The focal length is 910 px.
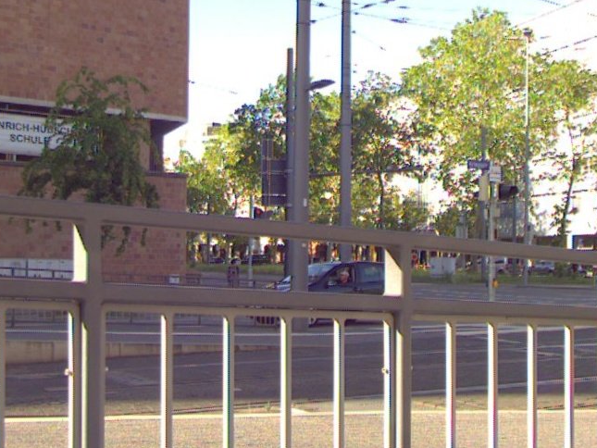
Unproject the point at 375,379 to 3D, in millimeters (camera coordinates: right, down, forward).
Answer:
(814, 1635, 10029)

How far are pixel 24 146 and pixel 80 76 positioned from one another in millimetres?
3190

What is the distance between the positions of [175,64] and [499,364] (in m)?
25.0

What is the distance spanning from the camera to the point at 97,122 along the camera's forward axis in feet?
84.4

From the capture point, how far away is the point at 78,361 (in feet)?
36.4

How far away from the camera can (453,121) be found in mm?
69428

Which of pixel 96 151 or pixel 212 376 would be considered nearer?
pixel 212 376

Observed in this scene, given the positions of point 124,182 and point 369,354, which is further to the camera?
point 124,182

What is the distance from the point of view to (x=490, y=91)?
224 ft

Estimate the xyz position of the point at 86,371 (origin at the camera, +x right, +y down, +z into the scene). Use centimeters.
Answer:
(-242, 161, 1017)

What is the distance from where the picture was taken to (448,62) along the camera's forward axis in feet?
235

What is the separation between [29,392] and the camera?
8347mm

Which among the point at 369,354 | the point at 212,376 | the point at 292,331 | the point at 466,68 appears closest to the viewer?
the point at 212,376

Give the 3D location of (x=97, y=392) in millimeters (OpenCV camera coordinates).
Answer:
(-1935, 1561, 8588)

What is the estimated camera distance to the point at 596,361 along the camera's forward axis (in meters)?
12.5

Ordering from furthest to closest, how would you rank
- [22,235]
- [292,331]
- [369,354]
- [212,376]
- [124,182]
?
[22,235] → [124,182] → [292,331] → [369,354] → [212,376]

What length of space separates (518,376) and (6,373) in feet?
19.1

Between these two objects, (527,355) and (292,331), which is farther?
(292,331)

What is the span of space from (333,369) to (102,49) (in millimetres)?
24221

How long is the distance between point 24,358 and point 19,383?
6.76 feet

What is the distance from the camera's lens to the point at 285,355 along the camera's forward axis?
39.2ft

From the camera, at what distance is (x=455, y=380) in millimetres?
9932

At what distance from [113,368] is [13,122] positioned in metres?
21.9
